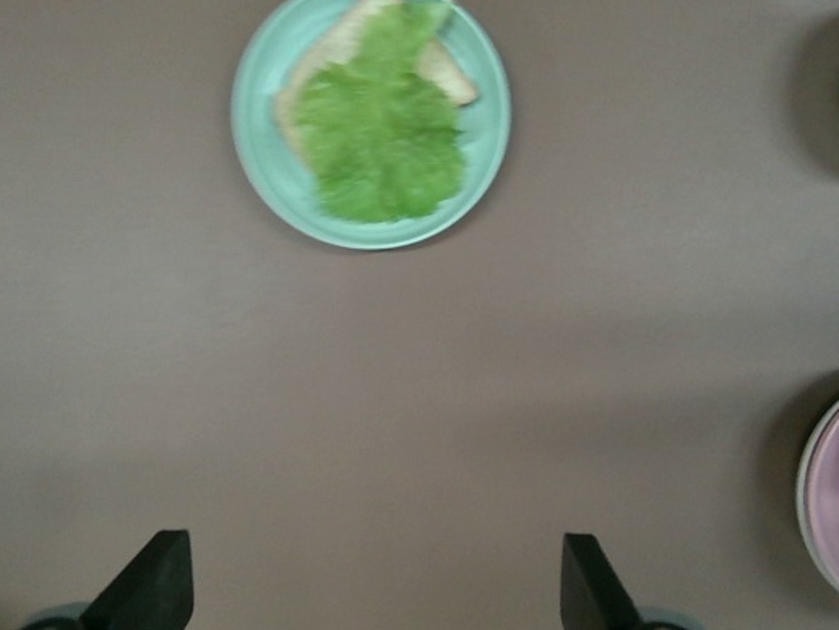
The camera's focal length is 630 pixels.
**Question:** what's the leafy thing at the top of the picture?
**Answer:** a piece of lettuce

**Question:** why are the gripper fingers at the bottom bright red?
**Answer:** they aren't, they're black

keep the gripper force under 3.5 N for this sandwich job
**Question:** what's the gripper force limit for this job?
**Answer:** 3.5 N

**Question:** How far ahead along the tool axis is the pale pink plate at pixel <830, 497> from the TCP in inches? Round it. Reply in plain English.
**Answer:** 11 in more.

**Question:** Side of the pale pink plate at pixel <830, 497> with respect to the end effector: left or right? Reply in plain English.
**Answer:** My answer: right.

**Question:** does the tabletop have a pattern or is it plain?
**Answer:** plain, no pattern

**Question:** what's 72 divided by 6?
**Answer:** 12

